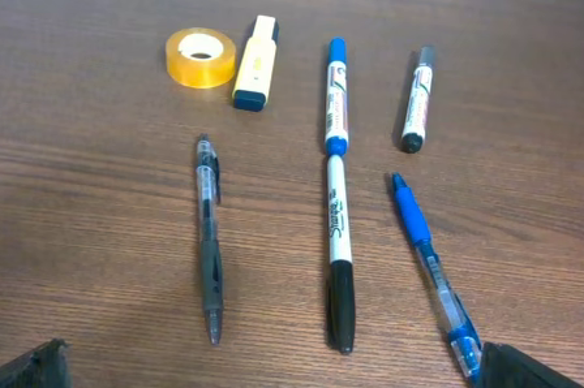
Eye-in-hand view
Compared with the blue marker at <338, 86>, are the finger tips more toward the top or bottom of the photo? bottom
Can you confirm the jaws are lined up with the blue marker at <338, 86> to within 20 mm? nope
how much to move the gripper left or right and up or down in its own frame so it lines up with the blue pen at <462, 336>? 95 mm right; 79 mm down
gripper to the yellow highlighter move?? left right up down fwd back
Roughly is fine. 22 mm left; 20 mm up; 248 mm forward
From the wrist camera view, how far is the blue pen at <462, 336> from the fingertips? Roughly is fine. 159 mm
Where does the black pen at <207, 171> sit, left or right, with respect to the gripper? left
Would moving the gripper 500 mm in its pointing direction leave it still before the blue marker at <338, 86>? nope
